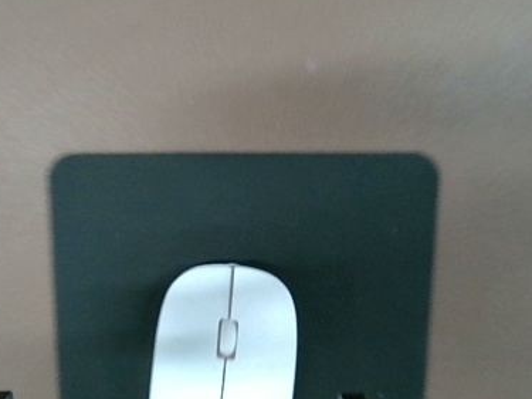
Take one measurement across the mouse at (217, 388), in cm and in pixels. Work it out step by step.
Real size ≈ 5.7 cm
Opposite edges: (151, 382), (290, 396)
Size in the image = √((290 - 151)² + (396 - 382)²) = 140 px
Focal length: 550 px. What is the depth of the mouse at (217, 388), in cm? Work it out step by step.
Depth = focal length × real size / size in the image = 550 × 5.7 / 140 = 22.4 cm
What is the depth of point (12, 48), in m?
0.223
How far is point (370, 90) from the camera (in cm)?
22.5
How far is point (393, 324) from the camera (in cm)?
24.0
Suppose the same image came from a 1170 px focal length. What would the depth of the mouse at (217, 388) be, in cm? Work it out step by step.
Depth = focal length × real size / size in the image = 1170 × 5.7 / 140 = 47.6 cm
